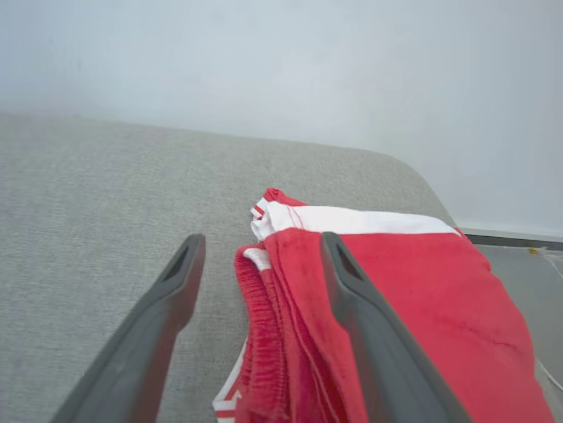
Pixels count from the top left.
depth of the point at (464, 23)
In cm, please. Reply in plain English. The photo places the point at (464, 23) at a depth of 42.9cm.
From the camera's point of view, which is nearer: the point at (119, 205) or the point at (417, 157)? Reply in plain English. Of the point at (119, 205) and the point at (417, 157), the one in front from the camera's view is the point at (119, 205).
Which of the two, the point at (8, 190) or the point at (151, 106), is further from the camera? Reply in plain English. Between the point at (151, 106) and the point at (8, 190), the one that lies farther from the camera is the point at (151, 106).
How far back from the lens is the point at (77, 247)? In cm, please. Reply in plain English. The depth of the point at (77, 247) is 19.4cm.
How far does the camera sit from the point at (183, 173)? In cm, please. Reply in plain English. Measured from the camera, the point at (183, 173) is 27.8cm away.
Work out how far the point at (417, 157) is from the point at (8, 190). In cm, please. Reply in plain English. The point at (8, 190) lies at a distance from the point at (417, 157) of about 61.4cm.
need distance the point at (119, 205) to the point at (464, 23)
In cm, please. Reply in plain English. A string stretched from the point at (119, 205) to the point at (464, 23) would measure 52.0cm.
